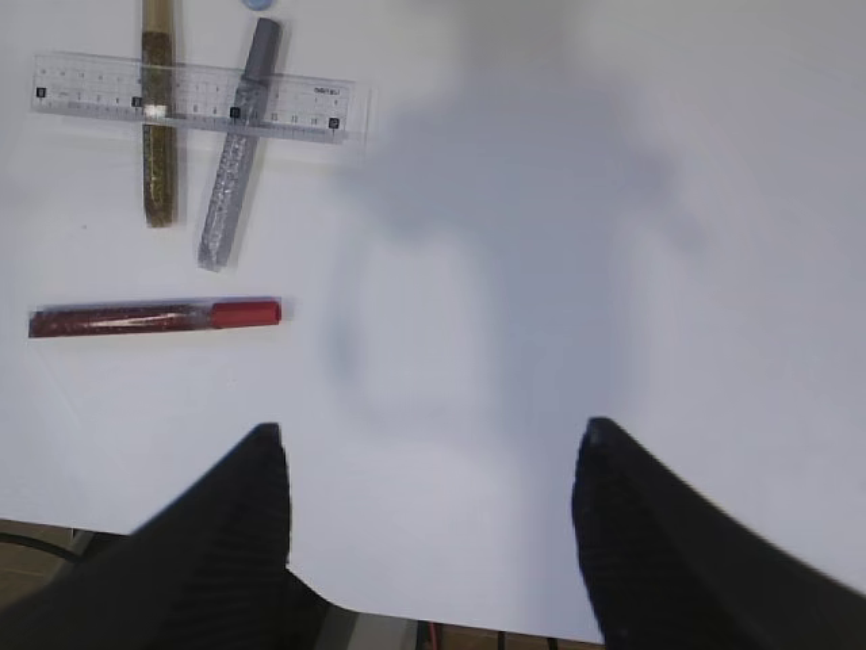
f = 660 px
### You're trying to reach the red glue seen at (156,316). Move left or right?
Left, no doubt.

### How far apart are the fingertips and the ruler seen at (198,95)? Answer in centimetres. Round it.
Distance is 29 cm.

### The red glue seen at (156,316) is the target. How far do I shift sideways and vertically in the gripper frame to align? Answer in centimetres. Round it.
You'd move 14 cm to the left and 8 cm down.

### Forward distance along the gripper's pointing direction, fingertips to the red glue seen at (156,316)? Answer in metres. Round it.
Approximately 0.21 m.

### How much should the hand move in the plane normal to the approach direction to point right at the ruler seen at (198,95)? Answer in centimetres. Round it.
To line the gripper up with the ruler seen at (198,95) in its own frame, it should move 11 cm to the left and 3 cm up.

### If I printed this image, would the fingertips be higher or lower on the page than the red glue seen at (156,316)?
In the image, the fingertips appear lower than the red glue seen at (156,316).

